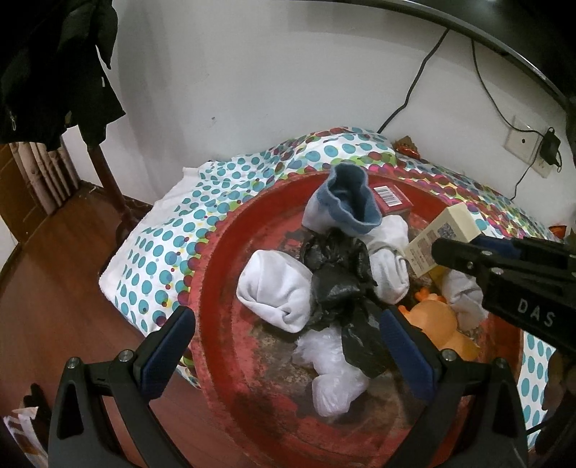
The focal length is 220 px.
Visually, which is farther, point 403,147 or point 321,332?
point 403,147

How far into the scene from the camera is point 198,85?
47.5 cm

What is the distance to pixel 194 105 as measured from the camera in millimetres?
531

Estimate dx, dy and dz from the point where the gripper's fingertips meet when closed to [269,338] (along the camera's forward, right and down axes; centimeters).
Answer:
(3.6, -1.4, 4.1)

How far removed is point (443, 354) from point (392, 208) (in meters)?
0.172

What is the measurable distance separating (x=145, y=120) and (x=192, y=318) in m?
0.901

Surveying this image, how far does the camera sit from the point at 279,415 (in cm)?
12.5

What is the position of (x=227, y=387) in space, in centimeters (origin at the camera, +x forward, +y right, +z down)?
(12.7, -4.1, 9.9)

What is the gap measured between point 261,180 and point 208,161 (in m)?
0.338

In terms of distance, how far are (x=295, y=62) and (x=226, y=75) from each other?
189mm

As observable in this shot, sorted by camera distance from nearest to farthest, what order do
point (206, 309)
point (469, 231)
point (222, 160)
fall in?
point (469, 231) < point (206, 309) < point (222, 160)

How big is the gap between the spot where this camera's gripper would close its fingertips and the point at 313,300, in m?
0.026

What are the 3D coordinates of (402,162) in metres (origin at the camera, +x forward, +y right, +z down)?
(0.360, 0.220, -0.155)

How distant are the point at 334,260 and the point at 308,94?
1.384 ft

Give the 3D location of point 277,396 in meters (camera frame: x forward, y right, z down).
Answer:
(0.135, -0.007, 0.111)

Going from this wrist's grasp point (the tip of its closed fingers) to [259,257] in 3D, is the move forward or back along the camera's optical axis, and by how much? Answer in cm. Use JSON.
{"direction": "forward", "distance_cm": 2.5}

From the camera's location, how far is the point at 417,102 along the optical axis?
323 millimetres

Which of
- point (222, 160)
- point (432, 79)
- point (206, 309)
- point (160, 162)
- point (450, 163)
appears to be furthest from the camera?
point (160, 162)

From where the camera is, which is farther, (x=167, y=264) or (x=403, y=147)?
(x=403, y=147)

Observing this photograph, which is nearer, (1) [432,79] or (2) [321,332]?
(2) [321,332]

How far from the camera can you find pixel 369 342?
0.380ft

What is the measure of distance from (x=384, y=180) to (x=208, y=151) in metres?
0.589

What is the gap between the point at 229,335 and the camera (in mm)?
166

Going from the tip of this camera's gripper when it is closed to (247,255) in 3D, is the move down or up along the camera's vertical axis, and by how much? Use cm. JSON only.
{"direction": "up", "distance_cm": 2.4}

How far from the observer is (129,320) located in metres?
0.320

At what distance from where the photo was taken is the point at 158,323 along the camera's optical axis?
0.303m

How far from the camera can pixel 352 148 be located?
348 mm
